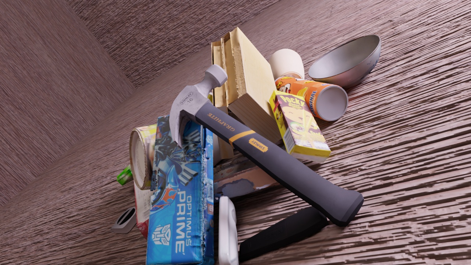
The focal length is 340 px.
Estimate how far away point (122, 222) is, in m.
0.73
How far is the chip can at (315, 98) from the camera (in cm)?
67.1
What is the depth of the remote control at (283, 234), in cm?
42.5
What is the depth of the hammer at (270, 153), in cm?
46.1
